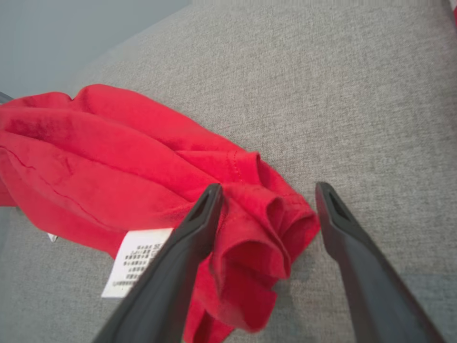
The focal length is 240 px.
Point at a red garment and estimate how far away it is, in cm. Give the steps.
Location: (104, 163)
Edge pixels: (103, 250), (192, 120)
Apparent size = √((192 − 103)² + (250 − 120)²) = 158 px
Physical size ≈ 10.6 cm
Depth = focal length × physical size / apparent size = 240 × 10.6 / 158 = 16.1 cm
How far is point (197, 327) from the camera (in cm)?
11.3
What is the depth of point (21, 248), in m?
0.225
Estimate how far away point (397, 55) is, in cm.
12.6
